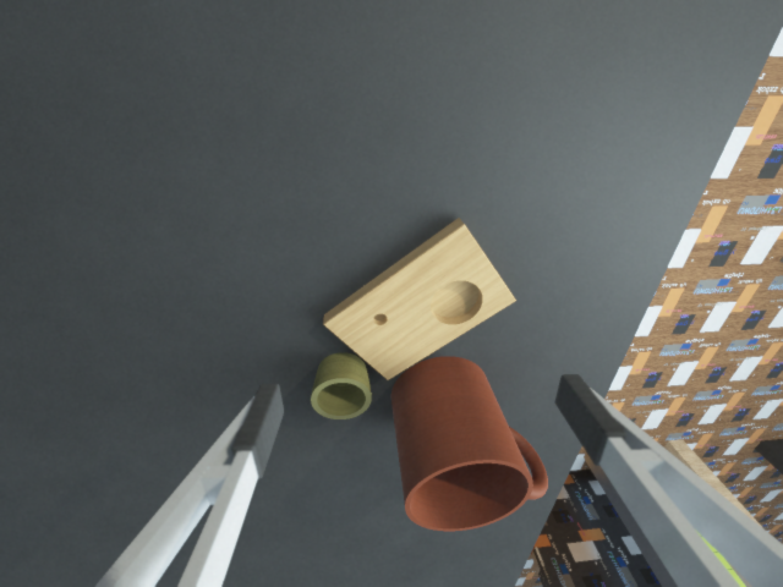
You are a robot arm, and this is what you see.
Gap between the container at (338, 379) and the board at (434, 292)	0.2 inches
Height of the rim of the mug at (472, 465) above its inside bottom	2.9 inches
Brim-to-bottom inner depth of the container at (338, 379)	0.9 inches
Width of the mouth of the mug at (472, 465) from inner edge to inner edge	2.6 inches
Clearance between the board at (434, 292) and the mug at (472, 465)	0.4 inches
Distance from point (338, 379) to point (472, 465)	4.6 inches
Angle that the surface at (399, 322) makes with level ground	0 degrees
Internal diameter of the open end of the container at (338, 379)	1.2 inches
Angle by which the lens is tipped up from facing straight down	33 degrees
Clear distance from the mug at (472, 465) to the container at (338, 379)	0.8 inches
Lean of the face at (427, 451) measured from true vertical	0 degrees
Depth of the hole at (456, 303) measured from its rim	0.3 inches
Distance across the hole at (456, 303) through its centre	1.2 inches
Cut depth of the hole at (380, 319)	0.2 inches
